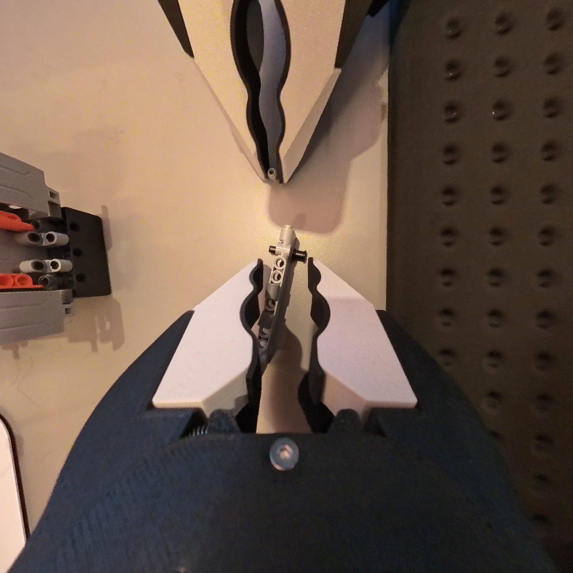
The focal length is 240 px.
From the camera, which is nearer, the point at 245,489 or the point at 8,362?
the point at 245,489

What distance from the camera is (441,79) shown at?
4.99 inches

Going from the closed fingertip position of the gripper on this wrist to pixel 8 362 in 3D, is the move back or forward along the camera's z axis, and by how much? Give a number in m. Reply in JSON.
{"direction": "forward", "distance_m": 0.032}

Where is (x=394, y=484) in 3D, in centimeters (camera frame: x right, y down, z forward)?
(2.0, 3.7, 4.5)

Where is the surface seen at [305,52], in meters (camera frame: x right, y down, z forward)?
(0.007, -0.091, 0.093)

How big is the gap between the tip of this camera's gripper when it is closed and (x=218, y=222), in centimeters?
5.5

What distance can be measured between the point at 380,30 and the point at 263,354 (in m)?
0.21

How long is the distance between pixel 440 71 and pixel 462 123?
0.099 ft

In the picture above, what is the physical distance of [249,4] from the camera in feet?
0.32

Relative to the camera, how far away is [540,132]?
4.81 inches

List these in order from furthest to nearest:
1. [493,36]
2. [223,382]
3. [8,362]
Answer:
1. [8,362]
2. [493,36]
3. [223,382]

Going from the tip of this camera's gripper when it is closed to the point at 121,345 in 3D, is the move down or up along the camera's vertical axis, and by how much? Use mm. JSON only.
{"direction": "down", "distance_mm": 58}

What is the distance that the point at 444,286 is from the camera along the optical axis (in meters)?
0.13

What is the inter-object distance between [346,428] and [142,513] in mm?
42

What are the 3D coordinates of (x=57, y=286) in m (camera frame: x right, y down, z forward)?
(-0.139, 0.000, 0.146)

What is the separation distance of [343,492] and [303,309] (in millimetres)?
117

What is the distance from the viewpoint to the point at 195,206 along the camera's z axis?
0.539ft

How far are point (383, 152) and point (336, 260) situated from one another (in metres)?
0.07

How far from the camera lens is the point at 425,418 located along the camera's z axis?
5.9 centimetres

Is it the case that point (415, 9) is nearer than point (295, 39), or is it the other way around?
point (295, 39)

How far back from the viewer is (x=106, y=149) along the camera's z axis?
0.17 metres

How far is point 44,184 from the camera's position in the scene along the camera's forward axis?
0.13m

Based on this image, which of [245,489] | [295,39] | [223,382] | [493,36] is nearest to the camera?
[245,489]

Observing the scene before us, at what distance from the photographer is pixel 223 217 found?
0.533ft

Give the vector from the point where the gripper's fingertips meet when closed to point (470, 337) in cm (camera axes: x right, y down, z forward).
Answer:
(9.8, 4.3, -2.3)

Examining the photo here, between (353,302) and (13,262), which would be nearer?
(353,302)

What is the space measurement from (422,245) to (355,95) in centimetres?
10.4
